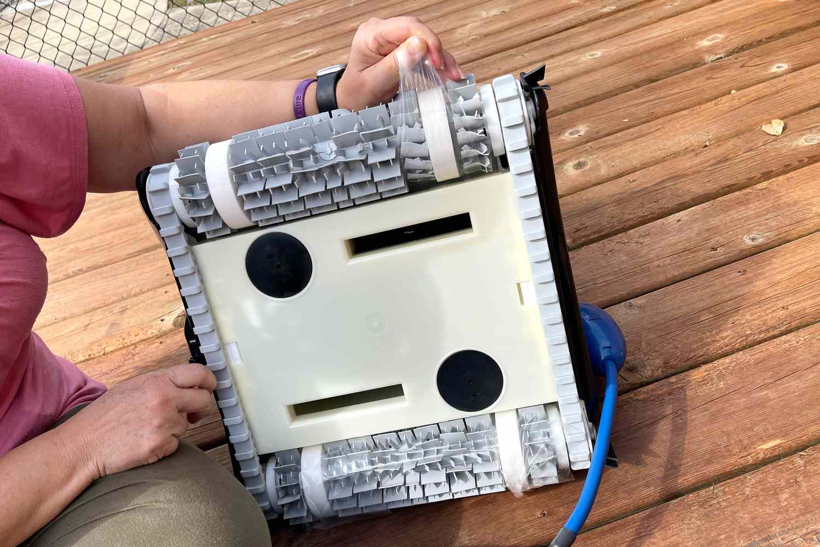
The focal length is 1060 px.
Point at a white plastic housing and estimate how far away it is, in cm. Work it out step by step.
Location: (382, 315)
Opposite edges: (232, 359), (529, 275)
Apparent size = sqrt((529 - 232)**2 + (359 - 275)**2) = 309 px
Real size ~ 32.0 cm
Distance = focal length * real size / apparent size = 1060 * 32.0 / 309 = 109.8 cm
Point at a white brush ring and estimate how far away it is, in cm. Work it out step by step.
Location: (439, 134)
Opposite edges: (429, 88), (449, 179)
Apparent size = sqrt((449 - 429)**2 + (179 - 88)**2) = 93 px
Real size ~ 8.8 cm
Distance = focal length * real size / apparent size = 1060 * 8.8 / 93 = 100.3 cm
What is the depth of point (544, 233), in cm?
103.5
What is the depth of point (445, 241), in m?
1.066
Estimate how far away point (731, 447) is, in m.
1.124
